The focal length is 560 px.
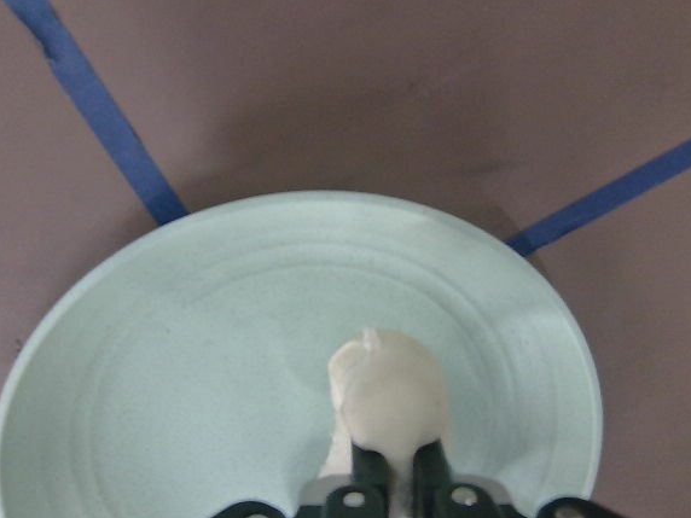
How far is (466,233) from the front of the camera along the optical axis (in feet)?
0.534

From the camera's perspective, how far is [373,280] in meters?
0.188

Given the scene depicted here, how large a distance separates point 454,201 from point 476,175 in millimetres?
11

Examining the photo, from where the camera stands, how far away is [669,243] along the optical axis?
0.666ft

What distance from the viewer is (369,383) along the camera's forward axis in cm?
15.8

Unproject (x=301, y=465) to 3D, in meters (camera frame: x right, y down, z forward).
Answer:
(-0.016, 0.077, 0.209)

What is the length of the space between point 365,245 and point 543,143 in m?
0.068

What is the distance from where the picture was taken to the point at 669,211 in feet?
0.652

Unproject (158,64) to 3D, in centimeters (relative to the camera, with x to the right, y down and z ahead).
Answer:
(-5.3, -5.6, 16.0)

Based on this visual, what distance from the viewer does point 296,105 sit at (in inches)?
6.64

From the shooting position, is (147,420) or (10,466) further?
(147,420)

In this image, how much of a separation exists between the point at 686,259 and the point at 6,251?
23.3cm

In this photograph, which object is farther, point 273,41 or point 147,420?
point 147,420

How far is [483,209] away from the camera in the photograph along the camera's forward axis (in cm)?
18.9

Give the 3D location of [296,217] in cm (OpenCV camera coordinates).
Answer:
(-1.4, -1.2, 16.4)

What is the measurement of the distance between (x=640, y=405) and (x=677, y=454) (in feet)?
0.114

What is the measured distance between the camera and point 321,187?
17.9cm

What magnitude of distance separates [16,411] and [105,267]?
0.054m

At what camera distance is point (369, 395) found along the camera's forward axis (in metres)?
0.154

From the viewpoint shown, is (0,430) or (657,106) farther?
(657,106)

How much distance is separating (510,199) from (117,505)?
174 millimetres
